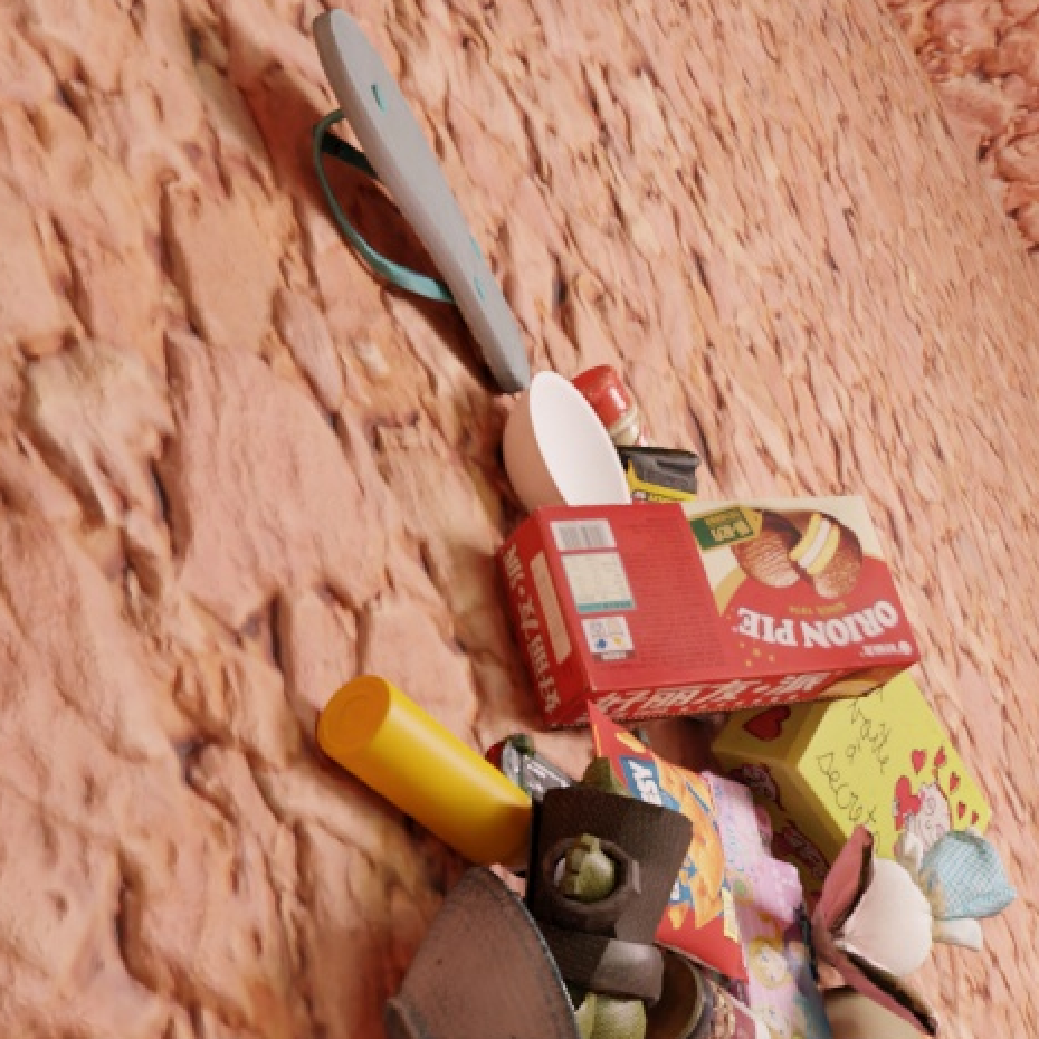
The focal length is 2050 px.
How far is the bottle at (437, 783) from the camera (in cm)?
97.2
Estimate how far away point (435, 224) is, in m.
1.14
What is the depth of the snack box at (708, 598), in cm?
118.3
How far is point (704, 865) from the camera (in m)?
1.10
